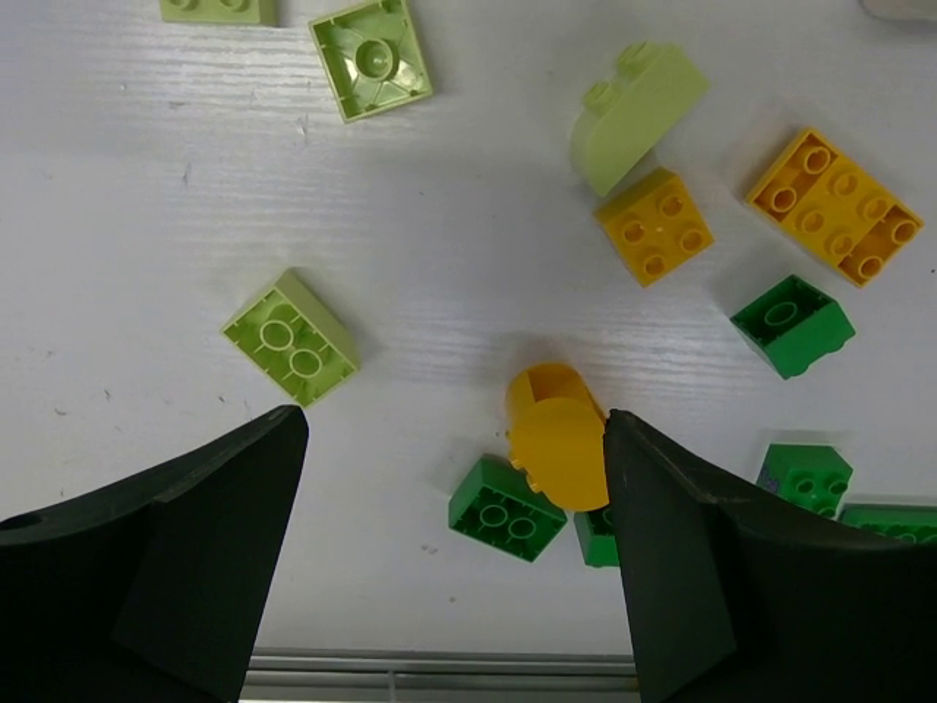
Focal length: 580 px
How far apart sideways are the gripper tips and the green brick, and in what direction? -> The side offset from the fingertips to the green brick works out to 1.0 in right.
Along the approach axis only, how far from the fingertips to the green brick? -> The green brick lies ahead of the gripper tips, along the gripper axis, by 1.4 in.
